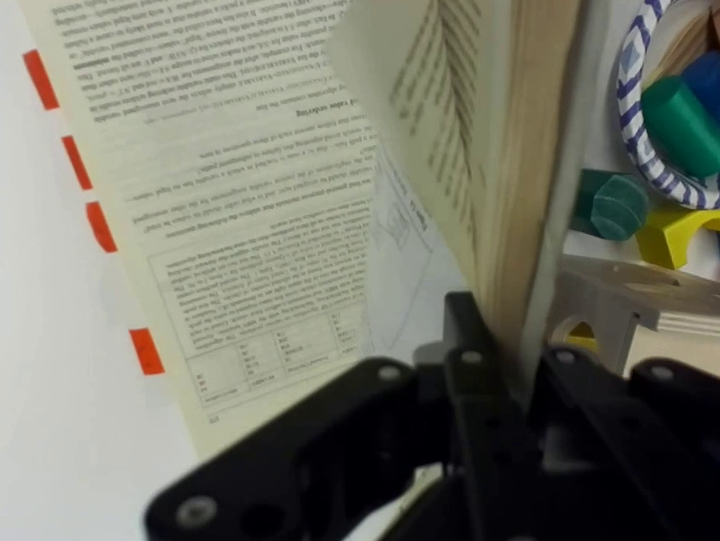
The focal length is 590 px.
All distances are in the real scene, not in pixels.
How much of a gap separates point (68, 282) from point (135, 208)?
0.068m

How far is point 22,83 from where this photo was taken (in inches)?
11.67

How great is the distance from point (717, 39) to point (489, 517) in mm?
386

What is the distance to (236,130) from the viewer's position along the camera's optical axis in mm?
289

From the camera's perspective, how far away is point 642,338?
246mm

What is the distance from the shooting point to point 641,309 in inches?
9.71

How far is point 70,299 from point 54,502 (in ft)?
0.400

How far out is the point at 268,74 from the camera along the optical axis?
287 mm

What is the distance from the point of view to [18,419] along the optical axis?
33.3 cm

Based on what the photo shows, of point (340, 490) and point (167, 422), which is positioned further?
point (167, 422)

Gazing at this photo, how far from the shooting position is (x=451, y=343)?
146mm

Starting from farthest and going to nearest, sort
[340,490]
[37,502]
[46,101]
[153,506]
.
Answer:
[37,502] > [46,101] > [340,490] > [153,506]

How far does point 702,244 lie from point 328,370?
0.892 ft

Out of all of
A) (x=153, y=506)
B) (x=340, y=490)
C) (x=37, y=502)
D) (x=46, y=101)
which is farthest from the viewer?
(x=37, y=502)

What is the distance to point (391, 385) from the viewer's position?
0.115 meters

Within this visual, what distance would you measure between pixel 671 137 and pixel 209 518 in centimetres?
35.0

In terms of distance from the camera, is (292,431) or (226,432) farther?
(226,432)

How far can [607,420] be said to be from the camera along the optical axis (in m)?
0.097

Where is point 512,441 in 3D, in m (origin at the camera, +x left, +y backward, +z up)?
(-0.024, -0.093, -0.027)

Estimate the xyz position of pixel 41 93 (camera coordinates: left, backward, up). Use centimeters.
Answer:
(15.8, -29.7, 8.8)

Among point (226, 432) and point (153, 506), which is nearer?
point (153, 506)

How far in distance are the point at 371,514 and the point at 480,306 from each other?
0.063 m

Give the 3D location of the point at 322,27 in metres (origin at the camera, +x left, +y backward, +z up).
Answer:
(0.018, -0.286, 0.118)
